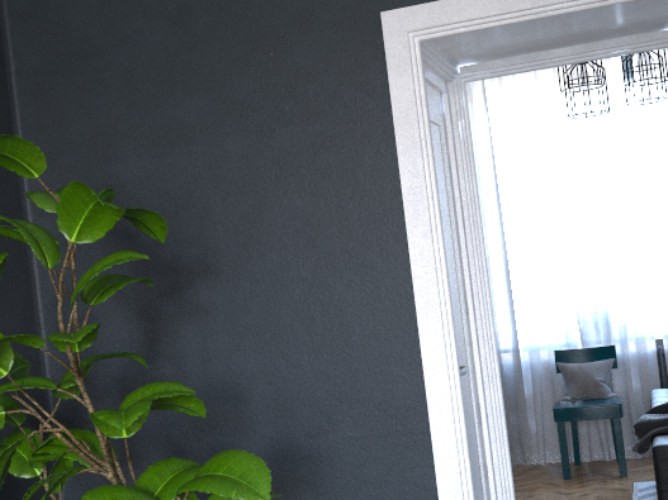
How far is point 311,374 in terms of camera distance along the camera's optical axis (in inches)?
145

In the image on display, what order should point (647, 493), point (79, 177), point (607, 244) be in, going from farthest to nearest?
point (607, 244)
point (647, 493)
point (79, 177)

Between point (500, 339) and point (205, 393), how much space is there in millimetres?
4614

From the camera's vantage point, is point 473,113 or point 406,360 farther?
point 473,113

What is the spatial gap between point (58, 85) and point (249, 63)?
2.33ft

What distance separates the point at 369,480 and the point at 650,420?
88.6 inches

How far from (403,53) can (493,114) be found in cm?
462

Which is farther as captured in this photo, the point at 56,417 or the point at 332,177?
the point at 56,417

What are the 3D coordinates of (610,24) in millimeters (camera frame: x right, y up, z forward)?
(960, 786, 4032)

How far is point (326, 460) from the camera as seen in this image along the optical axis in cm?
367

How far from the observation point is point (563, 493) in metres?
6.95

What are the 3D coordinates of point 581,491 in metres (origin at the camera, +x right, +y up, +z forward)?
(1.50, -1.48, 6.93)

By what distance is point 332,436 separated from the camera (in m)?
3.66

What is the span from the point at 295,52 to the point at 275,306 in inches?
33.0

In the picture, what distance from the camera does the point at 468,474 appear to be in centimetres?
354

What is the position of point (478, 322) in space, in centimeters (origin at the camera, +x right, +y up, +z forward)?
(56, -28, 444)

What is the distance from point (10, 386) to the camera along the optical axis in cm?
275

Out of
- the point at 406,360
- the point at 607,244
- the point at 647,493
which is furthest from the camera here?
the point at 607,244

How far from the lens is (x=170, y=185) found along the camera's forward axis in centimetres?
381

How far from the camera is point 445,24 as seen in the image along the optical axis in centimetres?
353

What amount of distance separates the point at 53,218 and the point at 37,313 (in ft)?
1.13

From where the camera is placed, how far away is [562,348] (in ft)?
26.1
